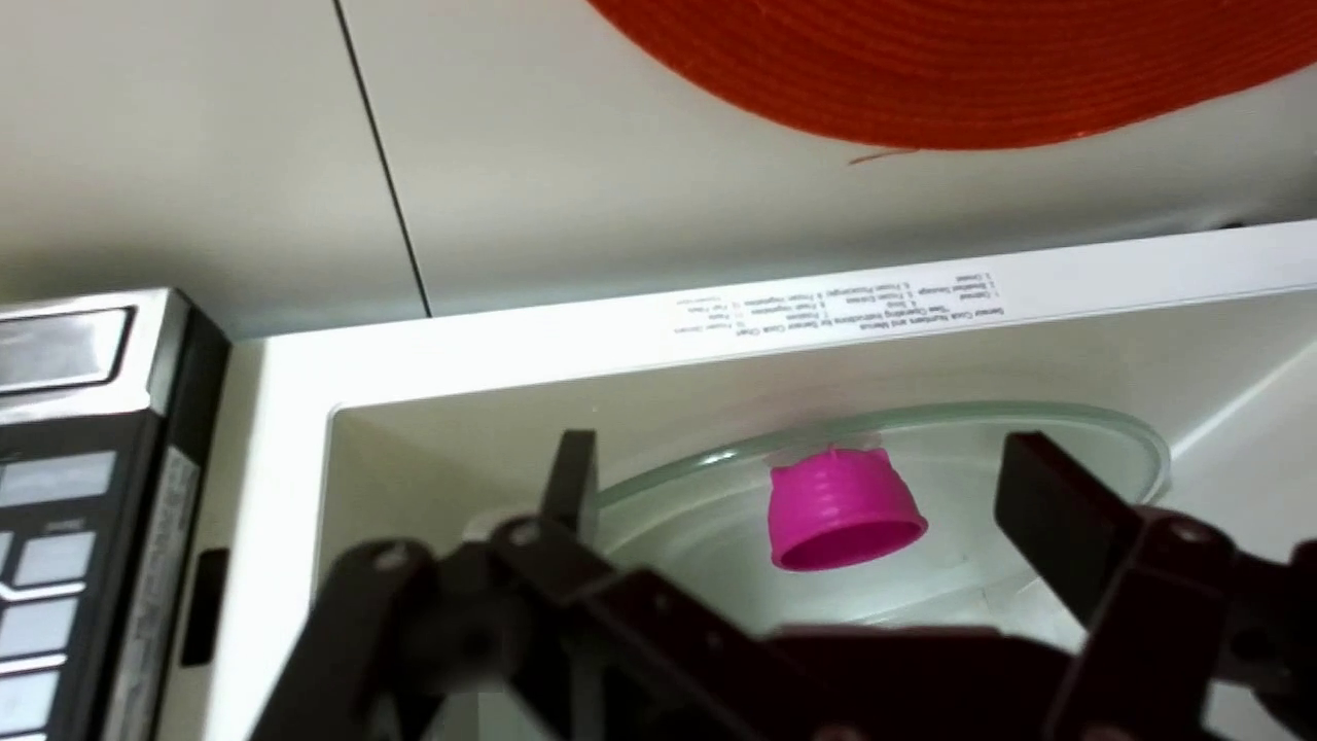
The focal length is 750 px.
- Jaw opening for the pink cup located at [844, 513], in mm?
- 53 mm
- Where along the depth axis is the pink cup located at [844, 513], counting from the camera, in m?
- 0.267 m
